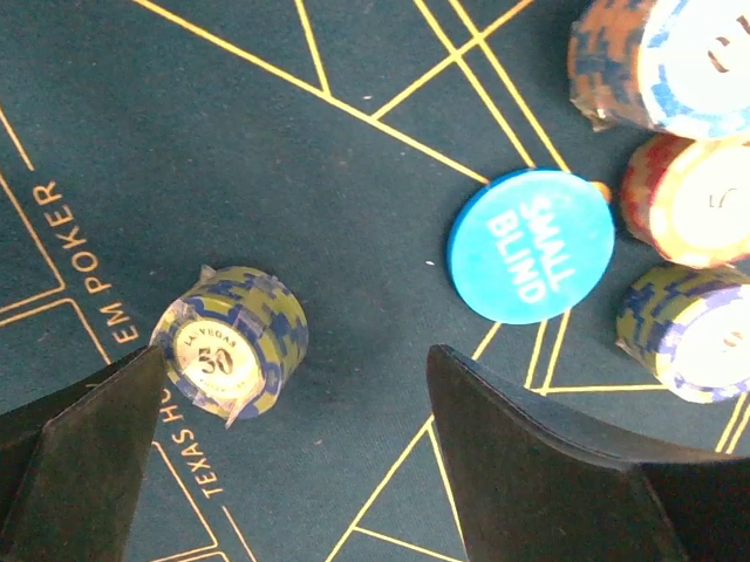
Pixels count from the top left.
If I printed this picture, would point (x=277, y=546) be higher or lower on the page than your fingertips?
Lower.

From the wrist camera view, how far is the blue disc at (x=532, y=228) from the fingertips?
7.9 cm.

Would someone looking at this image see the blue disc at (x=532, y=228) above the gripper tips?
Yes.

